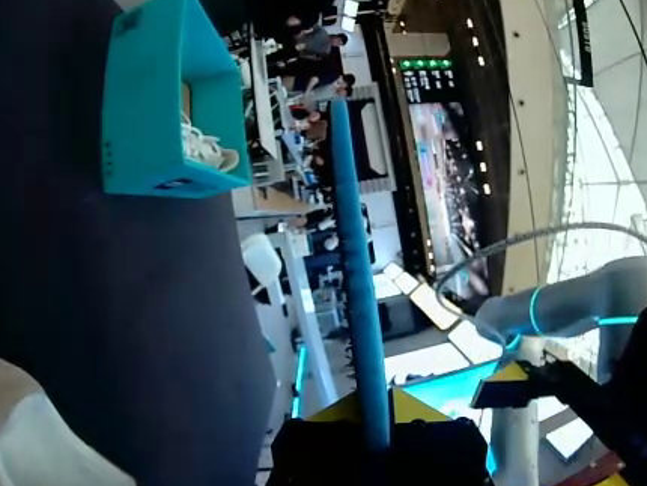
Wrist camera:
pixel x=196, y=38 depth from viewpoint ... 0.489 meters
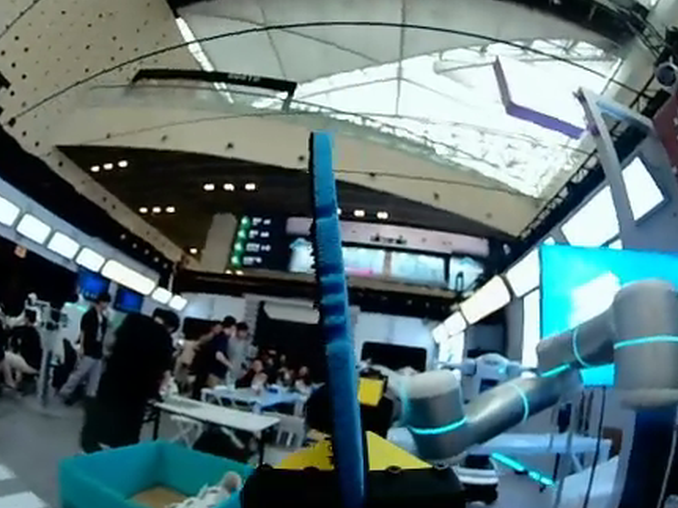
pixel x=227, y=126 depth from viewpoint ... 5.603 meters
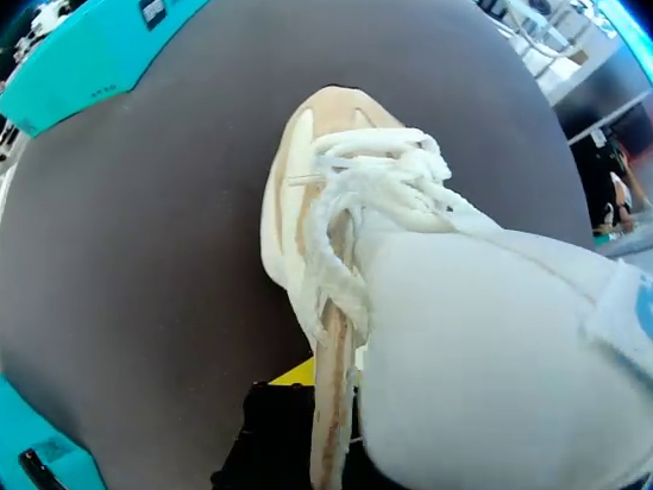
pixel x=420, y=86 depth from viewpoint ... 0.218 meters
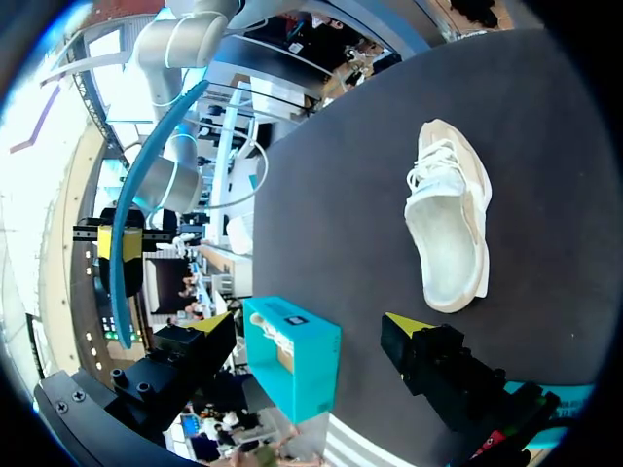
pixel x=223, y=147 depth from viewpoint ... 2.077 meters
